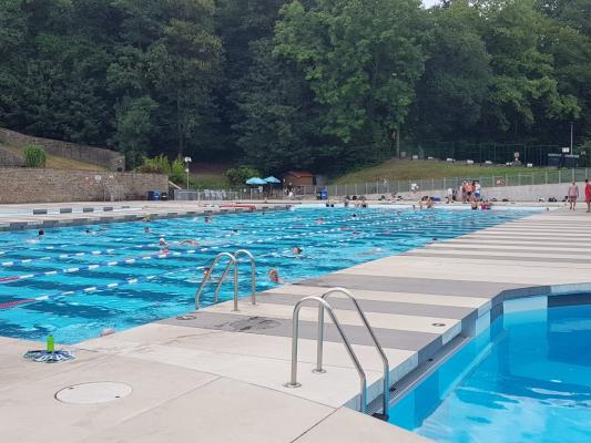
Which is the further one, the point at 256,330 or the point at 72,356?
the point at 256,330

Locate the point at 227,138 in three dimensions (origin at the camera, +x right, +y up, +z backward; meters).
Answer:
(-7.59, 9.27, -71.71)

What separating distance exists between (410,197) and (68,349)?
49031 millimetres

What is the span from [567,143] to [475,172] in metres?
21.7

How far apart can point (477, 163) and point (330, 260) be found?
185 ft

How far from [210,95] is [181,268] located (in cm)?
5719

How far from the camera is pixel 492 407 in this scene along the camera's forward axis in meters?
6.60

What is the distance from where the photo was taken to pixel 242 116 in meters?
70.6

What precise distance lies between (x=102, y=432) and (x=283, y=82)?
6488 cm

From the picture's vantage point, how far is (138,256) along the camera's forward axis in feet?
55.7

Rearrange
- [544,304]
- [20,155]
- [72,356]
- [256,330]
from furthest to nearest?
1. [20,155]
2. [544,304]
3. [256,330]
4. [72,356]

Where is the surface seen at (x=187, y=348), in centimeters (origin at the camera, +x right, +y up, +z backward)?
(-111, -131, -658)

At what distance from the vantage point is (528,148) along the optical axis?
7212 cm

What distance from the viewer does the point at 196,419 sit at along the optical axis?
447 cm

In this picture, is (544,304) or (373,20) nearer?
(544,304)

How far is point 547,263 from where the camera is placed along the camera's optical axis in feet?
43.5

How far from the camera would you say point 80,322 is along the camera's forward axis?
377 inches

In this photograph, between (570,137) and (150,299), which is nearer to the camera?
(150,299)

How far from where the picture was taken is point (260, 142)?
216ft

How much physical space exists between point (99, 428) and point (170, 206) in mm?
35530

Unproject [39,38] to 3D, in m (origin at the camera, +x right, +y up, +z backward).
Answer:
(-26.20, 18.77, -65.44)

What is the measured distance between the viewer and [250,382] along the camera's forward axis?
17.5ft

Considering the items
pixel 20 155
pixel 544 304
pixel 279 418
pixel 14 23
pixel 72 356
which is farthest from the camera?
pixel 14 23
